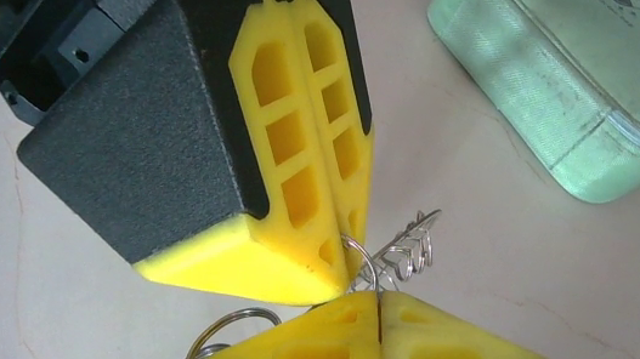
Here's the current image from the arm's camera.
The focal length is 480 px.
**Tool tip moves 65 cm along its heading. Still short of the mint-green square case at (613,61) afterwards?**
nope

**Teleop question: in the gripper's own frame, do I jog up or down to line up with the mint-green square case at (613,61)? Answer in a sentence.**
Shift down.

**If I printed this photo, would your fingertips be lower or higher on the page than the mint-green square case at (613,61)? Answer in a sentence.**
The fingertips are lower in the photo.

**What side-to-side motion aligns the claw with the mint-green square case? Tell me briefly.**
Close to 17.8 cm right.

